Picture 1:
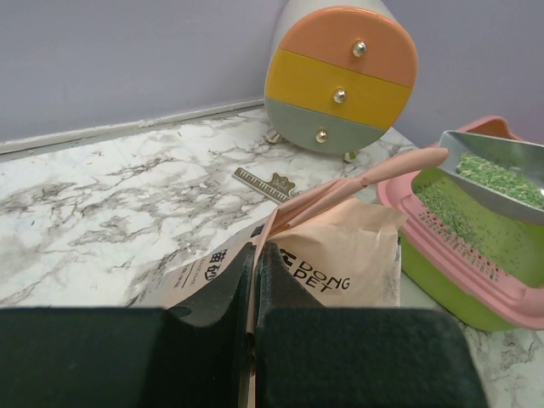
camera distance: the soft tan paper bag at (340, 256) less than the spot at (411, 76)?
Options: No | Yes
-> Yes
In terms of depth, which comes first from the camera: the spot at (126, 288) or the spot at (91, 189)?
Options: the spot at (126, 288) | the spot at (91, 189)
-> the spot at (126, 288)
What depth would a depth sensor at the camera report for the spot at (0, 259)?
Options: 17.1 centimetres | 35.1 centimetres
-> 35.1 centimetres
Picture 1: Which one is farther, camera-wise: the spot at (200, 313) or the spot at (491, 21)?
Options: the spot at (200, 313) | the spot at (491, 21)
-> the spot at (491, 21)
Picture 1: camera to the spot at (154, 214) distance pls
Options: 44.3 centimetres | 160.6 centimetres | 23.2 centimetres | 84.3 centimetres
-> 44.3 centimetres
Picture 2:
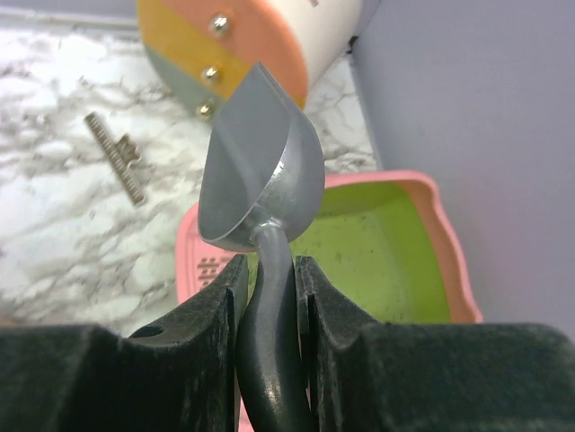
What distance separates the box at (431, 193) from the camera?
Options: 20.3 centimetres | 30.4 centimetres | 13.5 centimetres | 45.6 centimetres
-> 45.6 centimetres
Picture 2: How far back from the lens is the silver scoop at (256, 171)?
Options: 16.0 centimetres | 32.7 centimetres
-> 16.0 centimetres
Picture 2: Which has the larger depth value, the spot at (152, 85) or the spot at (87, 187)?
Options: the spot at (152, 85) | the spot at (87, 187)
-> the spot at (152, 85)
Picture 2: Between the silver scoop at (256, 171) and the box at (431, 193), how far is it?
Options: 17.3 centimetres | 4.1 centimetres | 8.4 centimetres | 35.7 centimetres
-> 35.7 centimetres
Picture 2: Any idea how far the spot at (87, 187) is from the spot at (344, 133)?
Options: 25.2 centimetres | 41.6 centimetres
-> 41.6 centimetres
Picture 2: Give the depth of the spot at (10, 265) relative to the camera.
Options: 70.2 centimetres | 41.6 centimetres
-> 41.6 centimetres
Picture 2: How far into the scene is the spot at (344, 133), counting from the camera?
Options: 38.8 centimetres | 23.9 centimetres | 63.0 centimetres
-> 63.0 centimetres
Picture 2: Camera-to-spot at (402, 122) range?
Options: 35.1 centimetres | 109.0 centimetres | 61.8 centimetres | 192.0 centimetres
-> 61.8 centimetres
